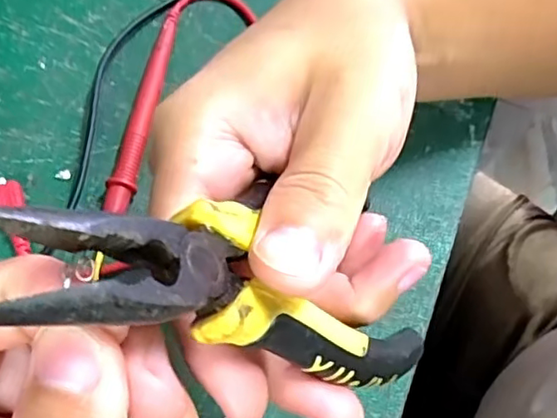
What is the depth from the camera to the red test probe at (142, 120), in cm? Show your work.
Edges: (178, 7), (111, 210)
Physical size across the line of sight ≈ 10.4 cm
Size in the image = √((178 - 111)² + (210 - 7)²) = 214 px
Focal length ≈ 610 px
Depth = focal length · physical size / size in the image = 610 · 10.4 / 214 = 29.6 cm
